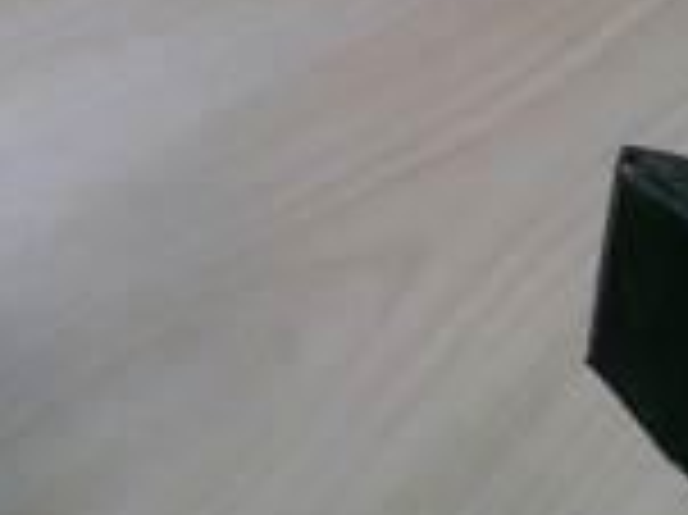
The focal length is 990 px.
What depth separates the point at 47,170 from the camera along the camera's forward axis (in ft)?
0.481

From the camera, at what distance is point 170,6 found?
170 millimetres

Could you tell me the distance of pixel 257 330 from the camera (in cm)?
15.4

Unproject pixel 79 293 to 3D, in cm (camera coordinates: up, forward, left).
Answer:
(-0.6, 14.2, 3.9)

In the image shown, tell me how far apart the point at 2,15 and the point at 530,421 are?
10.8cm

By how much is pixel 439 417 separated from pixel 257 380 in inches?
1.21

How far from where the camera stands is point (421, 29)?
0.196m

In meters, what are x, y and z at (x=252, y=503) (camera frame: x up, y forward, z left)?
(-0.034, 0.143, 0.013)

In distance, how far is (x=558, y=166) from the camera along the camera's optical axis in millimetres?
198

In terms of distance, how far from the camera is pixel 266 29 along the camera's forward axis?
0.583ft

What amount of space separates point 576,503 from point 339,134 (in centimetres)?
7.0

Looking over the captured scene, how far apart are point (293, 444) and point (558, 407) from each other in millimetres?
49

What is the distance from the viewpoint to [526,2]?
0.699ft

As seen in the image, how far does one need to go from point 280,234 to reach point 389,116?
0.036 metres

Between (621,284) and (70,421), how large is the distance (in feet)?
0.242

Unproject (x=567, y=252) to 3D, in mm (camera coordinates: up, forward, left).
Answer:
(1, 190, -39)

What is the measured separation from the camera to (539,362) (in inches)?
6.95

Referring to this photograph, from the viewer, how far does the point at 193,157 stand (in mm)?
160
